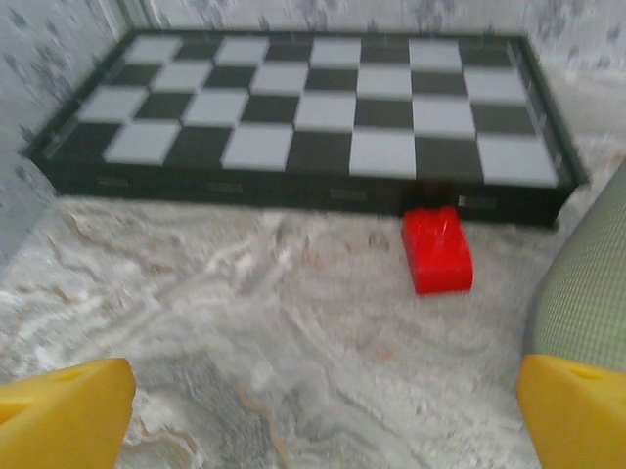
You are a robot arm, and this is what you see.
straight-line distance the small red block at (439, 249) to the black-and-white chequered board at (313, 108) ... 5.2 inches
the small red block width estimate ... 1.4 inches
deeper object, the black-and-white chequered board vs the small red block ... the black-and-white chequered board
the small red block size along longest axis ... 2.1 inches
